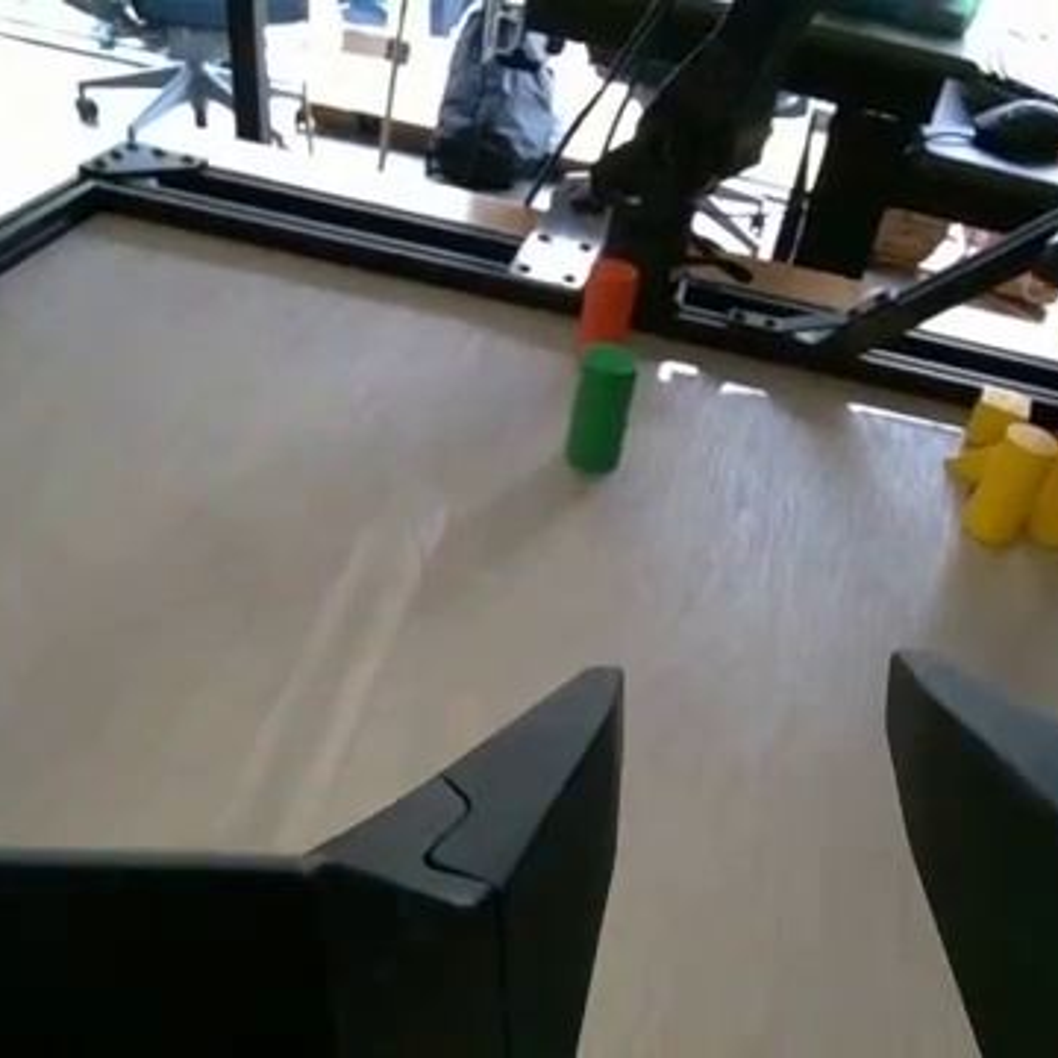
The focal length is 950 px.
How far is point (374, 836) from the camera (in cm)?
6.3
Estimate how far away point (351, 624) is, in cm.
39.6
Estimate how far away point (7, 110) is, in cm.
276.1
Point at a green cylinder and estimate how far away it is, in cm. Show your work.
Location: (609, 365)
Edges: (588, 472), (613, 345)
Span in pixels = sqrt((613 - 588)^2 + (472 - 345)^2) = 129 px
Physical span ≈ 6.8 cm
Depth = focal length * physical span / span in pixels = 950 * 6.8 / 129 = 50.1 cm
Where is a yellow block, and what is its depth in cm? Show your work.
Location: (1021, 456)
Edges: (982, 541), (1034, 426)
Span in pixels = sqrt((1034 - 982)^2 + (541 - 426)^2) = 126 px
Physical span ≈ 6.8 cm
Depth = focal length * physical span / span in pixels = 950 * 6.8 / 126 = 51.3 cm
